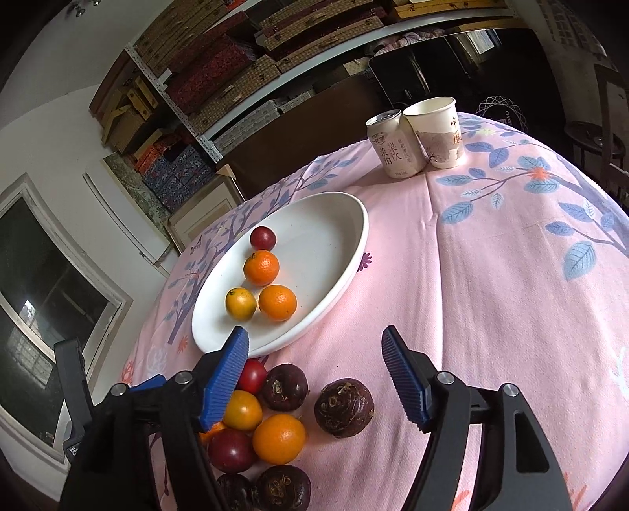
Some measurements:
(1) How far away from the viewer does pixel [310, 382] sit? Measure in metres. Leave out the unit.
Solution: 0.182
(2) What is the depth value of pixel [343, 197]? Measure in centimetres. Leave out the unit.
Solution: 29.3
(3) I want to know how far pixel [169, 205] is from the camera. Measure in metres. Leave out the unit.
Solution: 1.418
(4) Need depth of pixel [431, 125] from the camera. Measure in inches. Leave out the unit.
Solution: 8.8
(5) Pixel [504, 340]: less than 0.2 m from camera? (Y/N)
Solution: Y
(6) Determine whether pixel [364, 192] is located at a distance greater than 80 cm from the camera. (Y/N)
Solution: N
